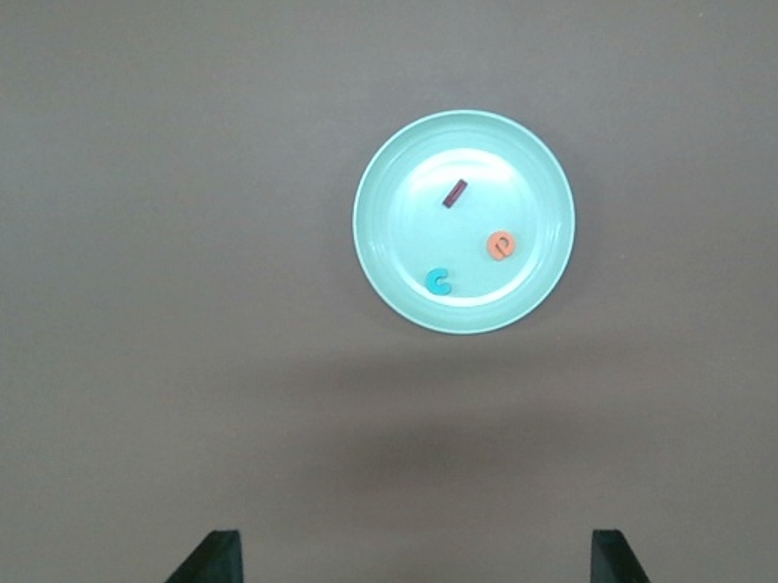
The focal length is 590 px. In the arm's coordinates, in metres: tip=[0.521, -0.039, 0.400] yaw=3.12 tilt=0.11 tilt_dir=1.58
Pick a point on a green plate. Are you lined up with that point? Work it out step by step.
Green plate: at (415, 232)
Spot straight below the gripper: (443, 304)
Offset right in the image ≈ -0.024 m
Offset up in the image ≈ 0.065 m
Image right, in the arm's axes = (cos(yaw), sin(yaw)) = (cos(3.12), sin(3.12)) = (-1.000, 0.022)
Image up, in the arm's axes = (-sin(yaw), cos(yaw)) = (-0.022, -1.000)
Move = offset right * image right + offset up * image up = -0.024 * (-1.000, 0.022) + 0.065 * (-0.022, -1.000) = (0.023, -0.066) m
Target = tip + move = (0.521, -0.039) + (0.023, -0.066) = (0.544, -0.105) m
Length of the move = sqrt(0.023^2 + (-0.066)^2) = 0.070 m
Lined up (within 0.02 m)? 0.070 >= 0.02, so no
